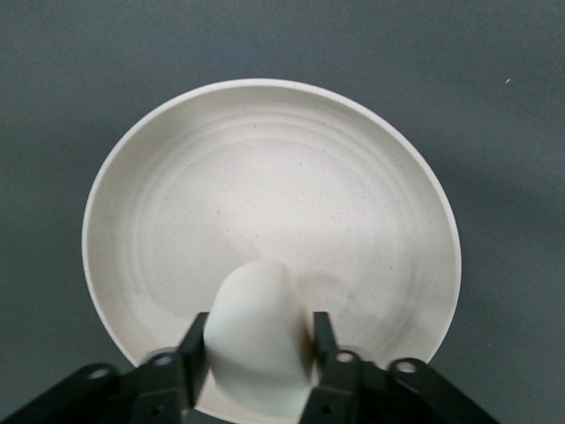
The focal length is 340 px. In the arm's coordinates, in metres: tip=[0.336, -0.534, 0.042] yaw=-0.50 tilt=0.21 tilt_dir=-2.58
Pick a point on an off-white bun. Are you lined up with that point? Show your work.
Off-white bun: at (258, 332)
Spot straight below the gripper: (263, 345)
Error right in the image ≈ 0.002 m
Error up in the image ≈ 0.022 m
Image right, in the arm's axes = (cos(yaw), sin(yaw)) = (cos(-0.50), sin(-0.50)) = (0.878, -0.479)
Image up, in the arm's axes = (-sin(yaw), cos(yaw)) = (0.479, 0.878)
Move = error right × image right + error up × image up = 0.002 × (0.878, -0.479) + 0.022 × (0.479, 0.878) = (0.012, 0.018) m
Target = tip + move = (0.336, -0.534) + (0.012, 0.018) = (0.348, -0.516) m
Distance to move = √(0.012² + 0.018²) = 0.022 m
Lined up (within 0.02 m)? 0.022 ≥ 0.02, so no
